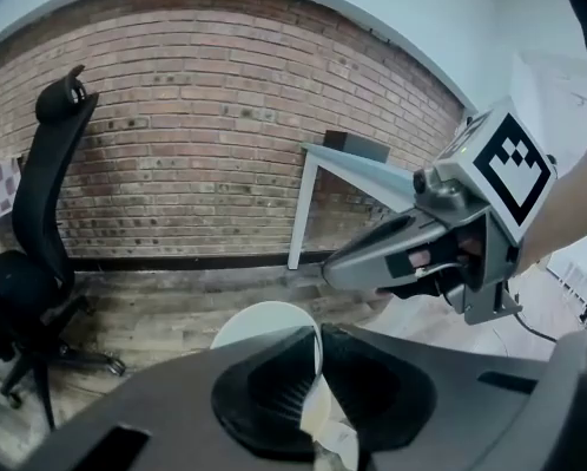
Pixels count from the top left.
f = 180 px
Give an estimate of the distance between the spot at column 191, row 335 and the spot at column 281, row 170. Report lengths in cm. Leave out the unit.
86.5
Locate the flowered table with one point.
Flowered table not found
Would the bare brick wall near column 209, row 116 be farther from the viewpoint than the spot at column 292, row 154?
No
